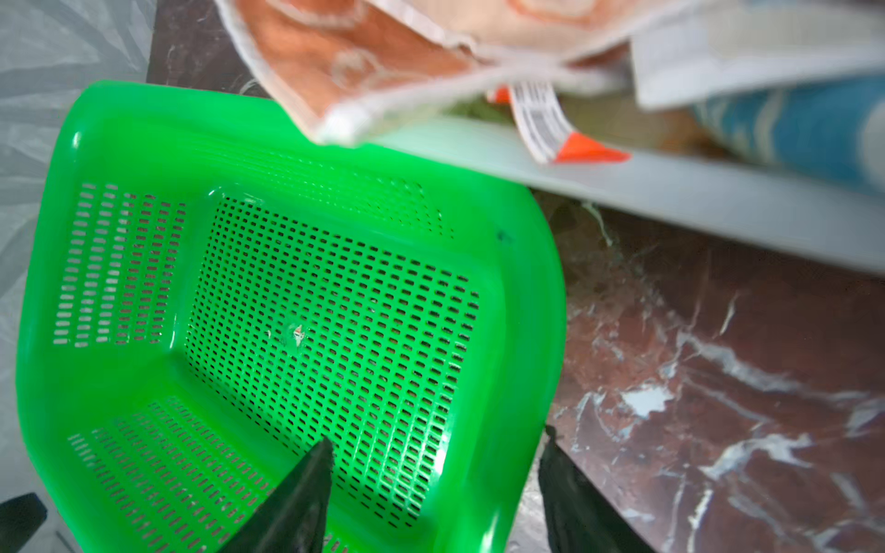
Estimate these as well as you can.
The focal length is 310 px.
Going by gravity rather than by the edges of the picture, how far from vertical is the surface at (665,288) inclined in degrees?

90 degrees

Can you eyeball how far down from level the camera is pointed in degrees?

69 degrees

